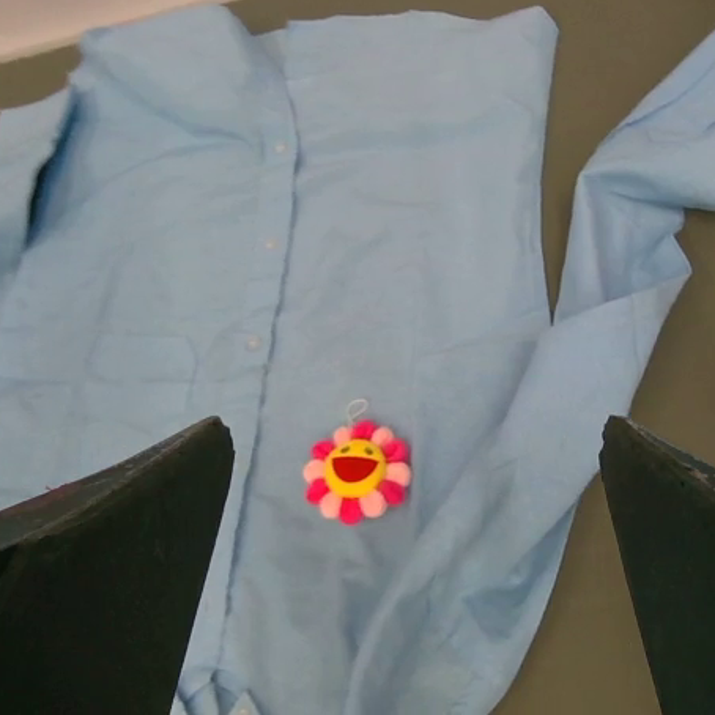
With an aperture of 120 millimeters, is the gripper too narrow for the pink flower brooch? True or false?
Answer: false
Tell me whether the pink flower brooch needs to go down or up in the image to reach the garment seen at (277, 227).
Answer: up
